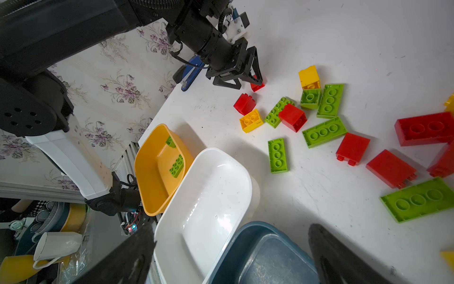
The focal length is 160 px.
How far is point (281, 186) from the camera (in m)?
0.298
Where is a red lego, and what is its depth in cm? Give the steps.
Pixel: (353, 145)
Opposite edges: (346, 160), (358, 136)
Size in the image = √((358 - 346)² + (160 - 136)²) = 27 px
True size ≈ 4.1 cm
Depth = focal length × true size / size in the image = 160 × 4.1 / 27 = 24.3 cm
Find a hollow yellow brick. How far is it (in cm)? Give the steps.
Pixel: (251, 120)
Opposite edges: (241, 126), (259, 116)
Size in the image = √((259 - 241)² + (126 - 116)²) = 21 px
True size ≈ 4.9 cm
Depth = focal length × true size / size in the image = 160 × 4.9 / 21 = 37.3 cm
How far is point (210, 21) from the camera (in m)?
0.309
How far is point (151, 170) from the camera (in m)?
0.525
